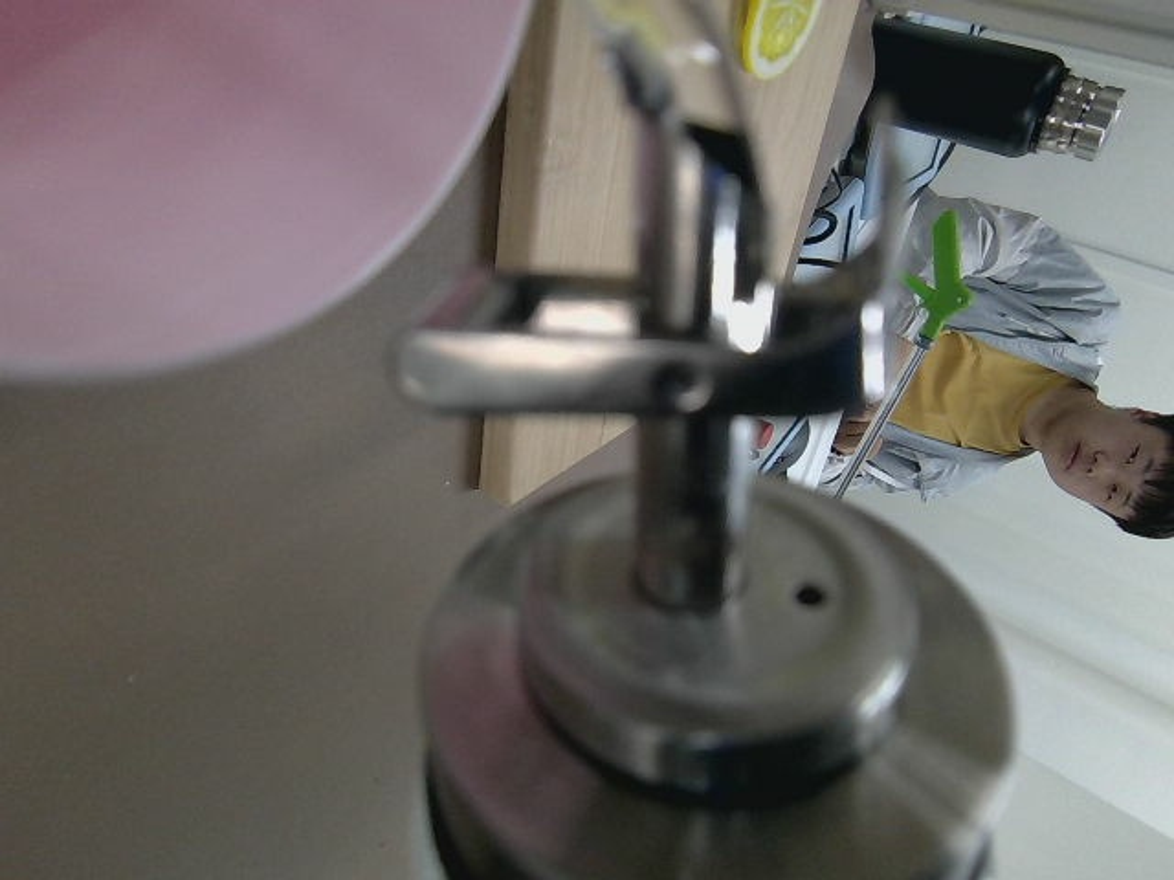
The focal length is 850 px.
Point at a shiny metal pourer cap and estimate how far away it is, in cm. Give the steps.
Position in the image: (1086, 109)
Edge pixels: (1050, 111), (1109, 129)
Size in pixels = √((1109 - 1050)² + (129 - 111)²) = 62 px
True size ≈ 3.9 cm
Depth = focal length × true size / size in pixels = 850 × 3.9 / 62 = 53.5 cm
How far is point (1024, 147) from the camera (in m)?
0.597
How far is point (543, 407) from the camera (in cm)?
12.3
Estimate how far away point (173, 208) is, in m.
0.082
